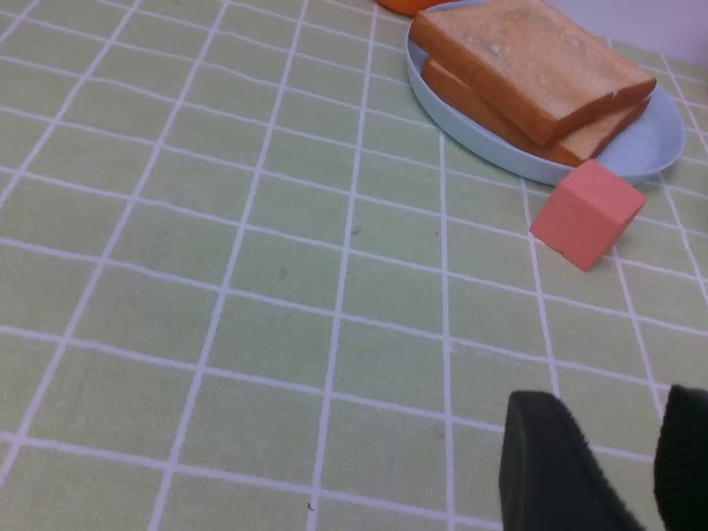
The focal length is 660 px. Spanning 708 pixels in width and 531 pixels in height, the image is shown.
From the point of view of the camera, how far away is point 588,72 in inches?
15.49

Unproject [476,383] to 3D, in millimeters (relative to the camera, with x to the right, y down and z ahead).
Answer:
(48, 46, 261)

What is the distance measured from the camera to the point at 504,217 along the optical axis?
0.339 metres

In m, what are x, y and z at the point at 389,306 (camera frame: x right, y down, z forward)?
(0.015, 0.017, 0.276)

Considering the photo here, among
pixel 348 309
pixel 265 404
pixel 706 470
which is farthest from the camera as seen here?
pixel 348 309

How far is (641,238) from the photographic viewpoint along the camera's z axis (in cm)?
35.7

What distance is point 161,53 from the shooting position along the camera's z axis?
35.7 centimetres

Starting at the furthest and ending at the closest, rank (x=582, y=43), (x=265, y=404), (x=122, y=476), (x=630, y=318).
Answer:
(x=582, y=43)
(x=630, y=318)
(x=265, y=404)
(x=122, y=476)

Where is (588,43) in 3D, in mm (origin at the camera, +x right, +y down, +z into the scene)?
(147, -139, 421)

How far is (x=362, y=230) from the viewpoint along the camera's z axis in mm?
303

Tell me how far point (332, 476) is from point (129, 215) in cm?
13.4

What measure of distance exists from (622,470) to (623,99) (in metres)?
0.237

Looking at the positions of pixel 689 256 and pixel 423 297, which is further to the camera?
pixel 689 256

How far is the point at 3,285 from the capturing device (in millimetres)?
235

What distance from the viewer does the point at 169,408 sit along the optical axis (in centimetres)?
22.0

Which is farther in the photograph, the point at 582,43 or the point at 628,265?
the point at 582,43

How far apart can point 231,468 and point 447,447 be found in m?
0.077

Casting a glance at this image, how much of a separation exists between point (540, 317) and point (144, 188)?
0.181m

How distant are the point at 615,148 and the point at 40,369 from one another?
344 millimetres

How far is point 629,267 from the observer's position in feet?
1.105

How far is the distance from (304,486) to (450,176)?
192mm

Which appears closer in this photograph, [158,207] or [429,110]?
[158,207]

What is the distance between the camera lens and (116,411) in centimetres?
21.5
